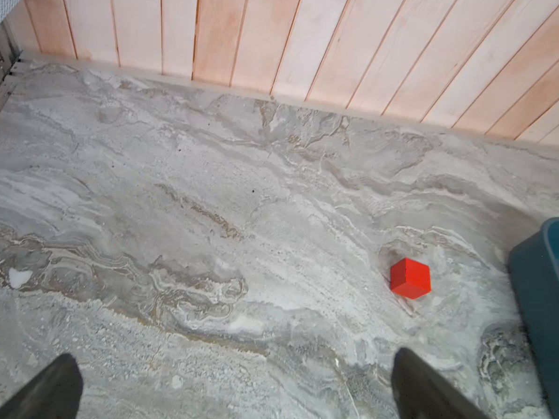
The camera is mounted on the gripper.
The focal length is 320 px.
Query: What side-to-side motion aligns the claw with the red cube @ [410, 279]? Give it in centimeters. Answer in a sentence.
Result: That's 18.9 cm to the right.
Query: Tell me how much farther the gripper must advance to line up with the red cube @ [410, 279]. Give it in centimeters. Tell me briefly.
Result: 19.9 cm ahead.
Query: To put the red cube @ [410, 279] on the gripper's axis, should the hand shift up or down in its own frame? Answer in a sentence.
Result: You'd move down.
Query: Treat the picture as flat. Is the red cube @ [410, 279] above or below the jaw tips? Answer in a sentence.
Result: The red cube @ [410, 279] appears above the jaw tips in the picture.
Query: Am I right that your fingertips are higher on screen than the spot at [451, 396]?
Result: Yes.
